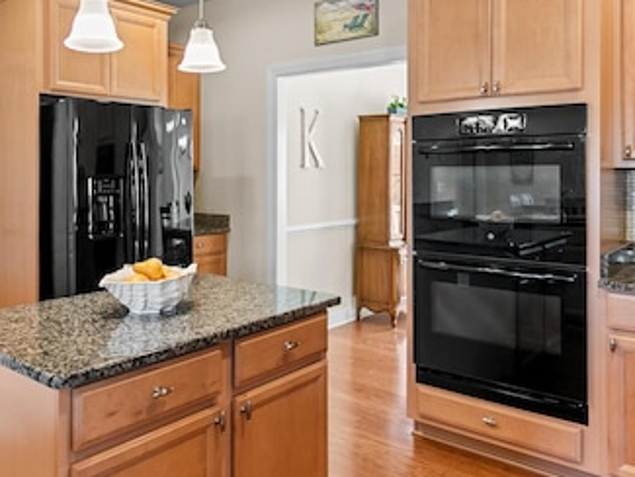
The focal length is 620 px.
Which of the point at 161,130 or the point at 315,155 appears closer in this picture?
the point at 161,130

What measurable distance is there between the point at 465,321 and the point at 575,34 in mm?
1338

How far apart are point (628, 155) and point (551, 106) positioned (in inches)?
17.1

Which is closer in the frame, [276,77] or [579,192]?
[579,192]

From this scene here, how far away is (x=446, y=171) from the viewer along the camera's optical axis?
3.06 metres

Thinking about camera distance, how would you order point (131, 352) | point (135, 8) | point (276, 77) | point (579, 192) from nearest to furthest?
point (131, 352)
point (579, 192)
point (135, 8)
point (276, 77)

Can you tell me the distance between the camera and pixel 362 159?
595 cm

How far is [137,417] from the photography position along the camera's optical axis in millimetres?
1528

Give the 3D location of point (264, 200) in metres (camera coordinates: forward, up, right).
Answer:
(4.56, 0.29, -0.40)

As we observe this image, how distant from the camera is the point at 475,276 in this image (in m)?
3.03

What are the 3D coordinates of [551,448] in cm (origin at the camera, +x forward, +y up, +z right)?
(295, -86, 95)

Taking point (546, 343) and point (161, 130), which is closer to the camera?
point (546, 343)

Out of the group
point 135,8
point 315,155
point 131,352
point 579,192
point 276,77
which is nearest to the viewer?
point 131,352

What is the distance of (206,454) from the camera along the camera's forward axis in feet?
5.72

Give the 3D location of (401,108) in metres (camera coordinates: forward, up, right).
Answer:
(5.78, 1.20, 0.74)

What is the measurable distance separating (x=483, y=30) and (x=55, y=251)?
2.42 m

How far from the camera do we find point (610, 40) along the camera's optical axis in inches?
109

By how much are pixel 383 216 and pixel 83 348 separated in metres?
4.46

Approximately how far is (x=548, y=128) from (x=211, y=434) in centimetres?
191

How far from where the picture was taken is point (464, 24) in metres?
2.95

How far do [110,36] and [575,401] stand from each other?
2360 millimetres

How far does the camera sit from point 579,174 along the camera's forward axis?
9.02 feet

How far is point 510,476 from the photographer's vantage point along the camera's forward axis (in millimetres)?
3050
